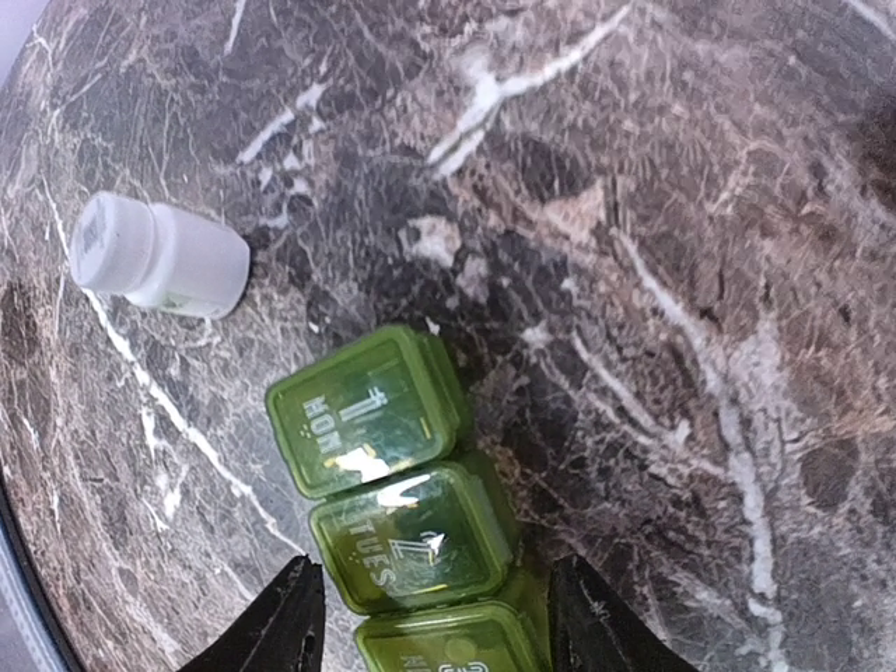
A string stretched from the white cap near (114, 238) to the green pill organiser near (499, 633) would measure one hundred twenty-one millimetres.
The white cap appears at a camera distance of ninety-five millimetres.
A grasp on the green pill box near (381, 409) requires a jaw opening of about twenty-seven millimetres.
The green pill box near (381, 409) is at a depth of ninety-two millimetres.
